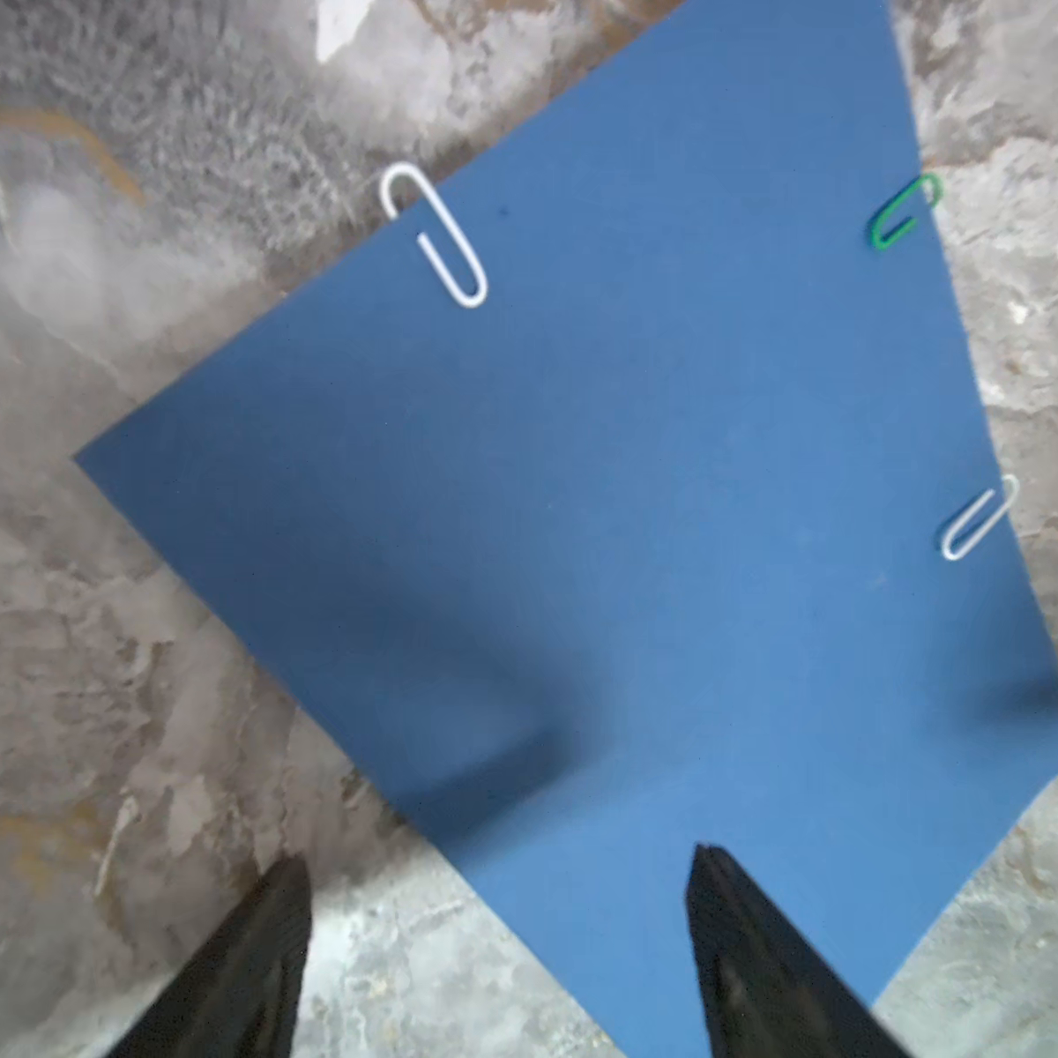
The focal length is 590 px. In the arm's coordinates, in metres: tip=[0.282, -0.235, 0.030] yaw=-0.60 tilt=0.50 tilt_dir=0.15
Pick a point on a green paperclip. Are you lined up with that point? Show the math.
Green paperclip: at (882, 240)
Spot straight below the gripper: (473, 827)
Gap right in the image ≈ 0.086 m
Gap up in the image ≈ 0.104 m
Image right, in the arm's axes = (cos(yaw), sin(yaw)) = (cos(-0.60), sin(-0.60)) = (0.825, -0.565)
Image up, in the arm's axes = (-sin(yaw), cos(yaw)) = (0.565, 0.825)
Move = gap right * image right + gap up * image up = 0.086 * (0.825, -0.565) + 0.104 * (0.565, 0.825) = (0.130, 0.037) m
New position = tip + move = (0.282, -0.235) + (0.130, 0.037) = (0.412, -0.198) m
Distance to move = sqrt(0.130^2 + 0.037^2) = 0.135 m
Lined up (within 0.02 m)? 0.135 >= 0.02, so no
